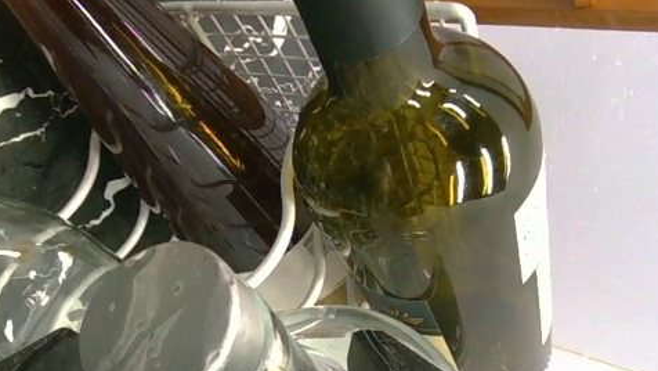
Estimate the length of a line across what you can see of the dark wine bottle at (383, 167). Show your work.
Real span ≈ 7.1 cm
Edge pixels: (297, 178), (542, 147)
Span in the image = √((542 − 297)² + (178 − 147)²) = 247 px
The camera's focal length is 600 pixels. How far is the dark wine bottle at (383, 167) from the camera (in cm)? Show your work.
Depth = focal length × real span ÷ span in the image = 600 × 7.1 ÷ 247 = 17.2 cm
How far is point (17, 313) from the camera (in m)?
0.195
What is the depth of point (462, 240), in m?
0.176
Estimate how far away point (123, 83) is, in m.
0.210
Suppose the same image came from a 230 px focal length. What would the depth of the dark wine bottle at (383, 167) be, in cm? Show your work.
Depth = focal length × real span ÷ span in the image = 230 × 7.1 ÷ 247 = 6.6 cm
